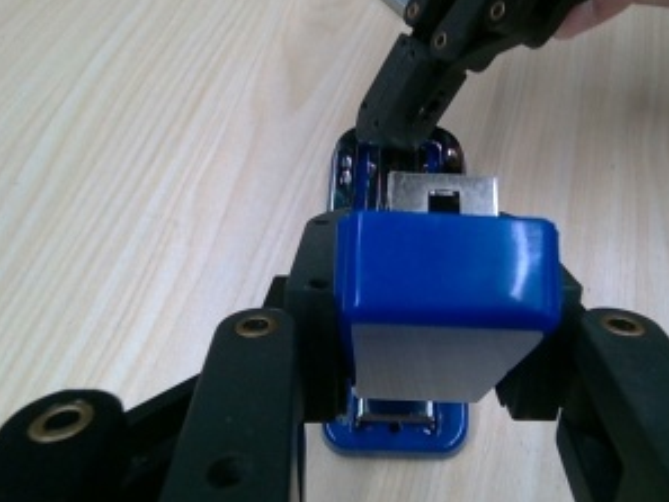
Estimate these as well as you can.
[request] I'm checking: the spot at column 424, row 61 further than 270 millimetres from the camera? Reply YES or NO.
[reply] NO.
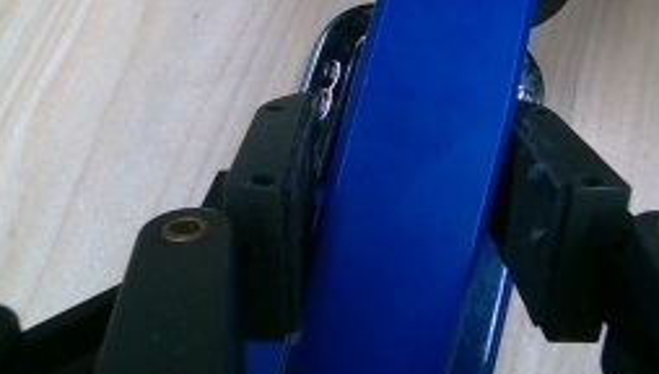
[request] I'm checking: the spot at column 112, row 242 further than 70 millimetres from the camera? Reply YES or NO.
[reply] YES.
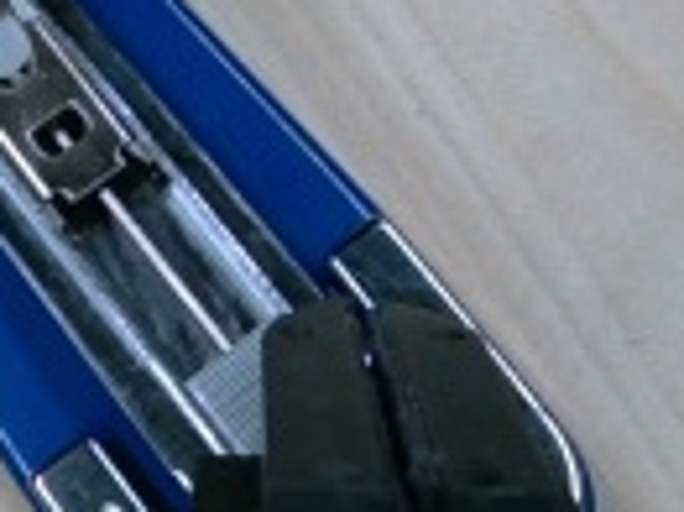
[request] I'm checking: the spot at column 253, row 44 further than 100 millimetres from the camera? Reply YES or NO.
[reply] YES.
